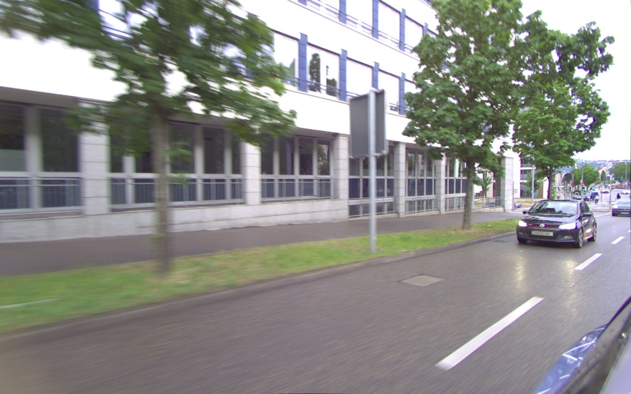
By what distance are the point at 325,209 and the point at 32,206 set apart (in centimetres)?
1027

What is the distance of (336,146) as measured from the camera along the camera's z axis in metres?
15.5

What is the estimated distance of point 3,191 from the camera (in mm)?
9225

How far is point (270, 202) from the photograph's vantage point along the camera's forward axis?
12.8 m

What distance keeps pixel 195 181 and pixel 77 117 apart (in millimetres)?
7385

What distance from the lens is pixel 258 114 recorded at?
523 cm

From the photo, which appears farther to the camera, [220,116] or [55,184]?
[55,184]

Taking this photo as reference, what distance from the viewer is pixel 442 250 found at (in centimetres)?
886

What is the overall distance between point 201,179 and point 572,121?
20685 mm

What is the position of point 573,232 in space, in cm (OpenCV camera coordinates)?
(765, 111, 953)

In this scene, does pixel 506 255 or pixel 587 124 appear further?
pixel 587 124

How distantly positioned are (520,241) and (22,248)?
44.8 ft

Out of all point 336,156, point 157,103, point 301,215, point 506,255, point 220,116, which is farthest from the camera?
point 336,156

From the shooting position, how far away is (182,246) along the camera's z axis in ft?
26.6

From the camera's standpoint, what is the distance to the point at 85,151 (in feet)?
28.9

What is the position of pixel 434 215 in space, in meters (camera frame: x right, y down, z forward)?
(7.61, 1.34, 20.07)

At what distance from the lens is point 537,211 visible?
34.2 feet

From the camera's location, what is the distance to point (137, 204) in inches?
453

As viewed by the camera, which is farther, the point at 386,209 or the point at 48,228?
the point at 386,209

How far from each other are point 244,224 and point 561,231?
10155 millimetres

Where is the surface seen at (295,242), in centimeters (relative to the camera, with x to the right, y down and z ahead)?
(-41, 126, 864)

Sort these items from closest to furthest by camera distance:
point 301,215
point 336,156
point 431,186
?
point 301,215
point 336,156
point 431,186

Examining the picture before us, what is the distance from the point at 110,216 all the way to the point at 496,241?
11845mm
